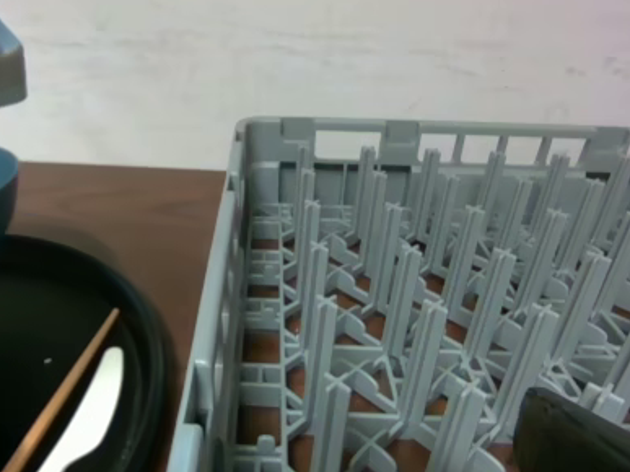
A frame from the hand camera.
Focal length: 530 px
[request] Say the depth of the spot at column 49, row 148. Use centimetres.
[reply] 60 centimetres
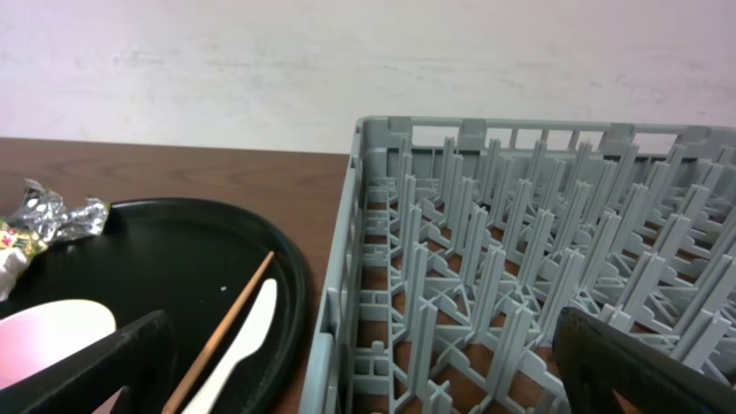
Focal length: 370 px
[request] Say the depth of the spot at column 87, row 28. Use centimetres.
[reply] 57 centimetres
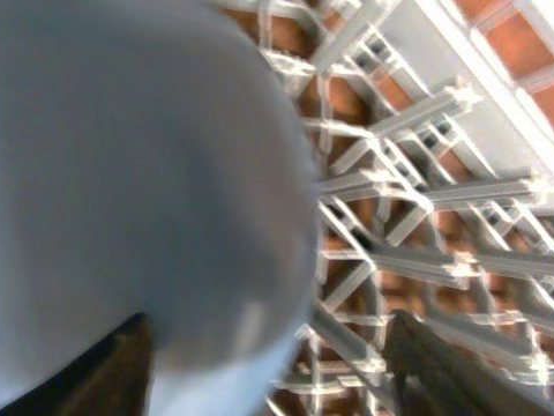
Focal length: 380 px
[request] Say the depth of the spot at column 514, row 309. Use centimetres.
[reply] 24 centimetres
